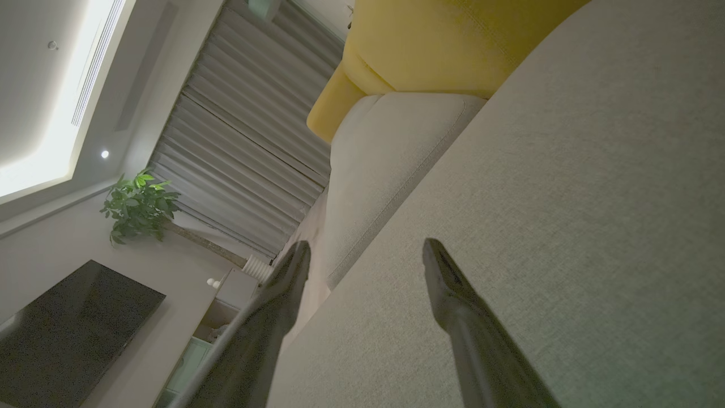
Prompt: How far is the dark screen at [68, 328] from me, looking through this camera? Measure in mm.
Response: ~1909 millimetres

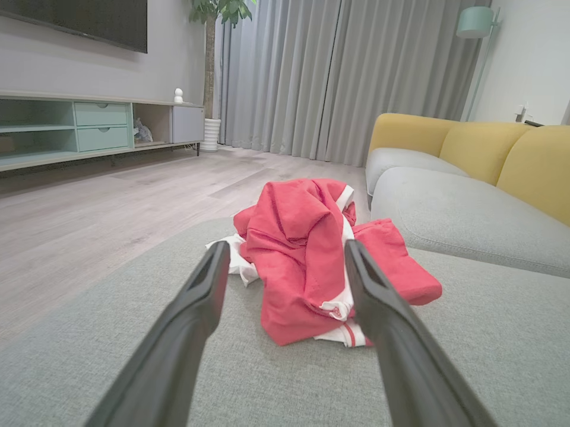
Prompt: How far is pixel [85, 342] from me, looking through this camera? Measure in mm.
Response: ~236 millimetres

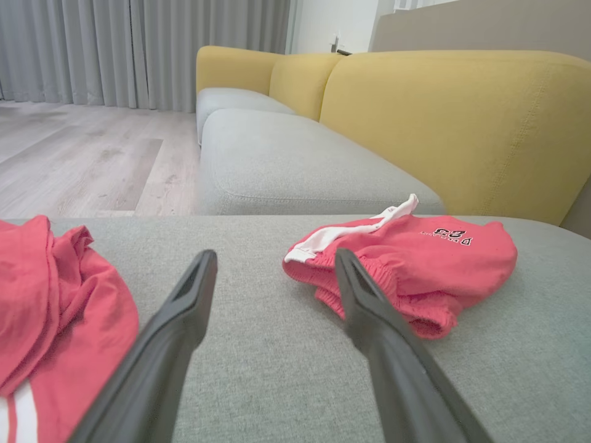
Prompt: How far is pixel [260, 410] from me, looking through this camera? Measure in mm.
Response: ~167 millimetres

